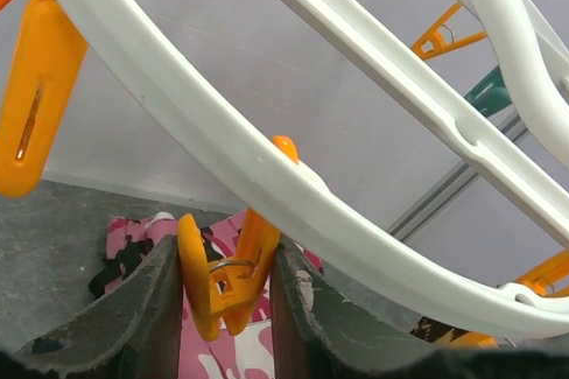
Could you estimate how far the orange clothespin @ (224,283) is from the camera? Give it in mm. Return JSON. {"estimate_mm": 130}
